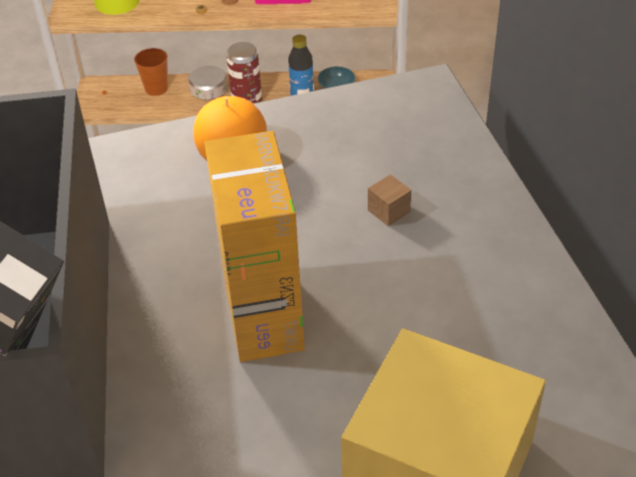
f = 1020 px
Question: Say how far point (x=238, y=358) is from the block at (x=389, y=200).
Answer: ~22.1 cm

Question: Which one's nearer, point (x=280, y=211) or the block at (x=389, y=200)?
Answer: point (x=280, y=211)

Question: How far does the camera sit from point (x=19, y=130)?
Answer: ~92.9 cm

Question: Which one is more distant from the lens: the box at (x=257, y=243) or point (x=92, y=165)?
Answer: point (x=92, y=165)

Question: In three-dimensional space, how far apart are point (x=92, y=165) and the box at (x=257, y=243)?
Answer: ~24.1 cm

